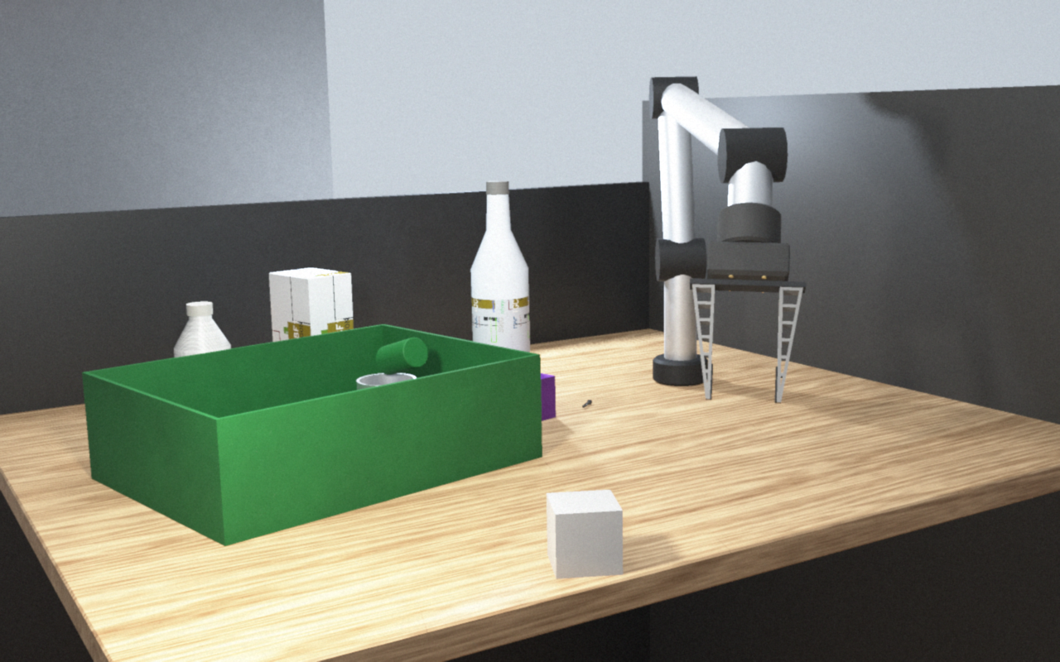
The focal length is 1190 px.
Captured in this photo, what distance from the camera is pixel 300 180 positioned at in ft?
21.123

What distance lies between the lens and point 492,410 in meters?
1.296

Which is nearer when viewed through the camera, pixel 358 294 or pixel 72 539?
pixel 72 539

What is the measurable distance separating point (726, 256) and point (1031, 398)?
507 mm

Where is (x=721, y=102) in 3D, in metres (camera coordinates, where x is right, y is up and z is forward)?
(0.310, 0.370, 1.921)

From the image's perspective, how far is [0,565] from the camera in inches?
64.41

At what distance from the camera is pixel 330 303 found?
155.2cm

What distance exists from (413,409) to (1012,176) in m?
0.806

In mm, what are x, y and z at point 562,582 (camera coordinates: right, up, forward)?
(27, -210, 992)

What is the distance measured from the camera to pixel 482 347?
140.3 centimetres

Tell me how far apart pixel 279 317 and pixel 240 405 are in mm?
197

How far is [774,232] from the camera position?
4.115 feet

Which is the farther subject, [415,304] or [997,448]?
[415,304]

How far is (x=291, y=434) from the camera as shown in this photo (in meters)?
1.126

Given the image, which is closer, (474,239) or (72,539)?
(72,539)

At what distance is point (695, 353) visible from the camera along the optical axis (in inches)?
67.40

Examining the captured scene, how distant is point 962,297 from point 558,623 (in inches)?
33.38
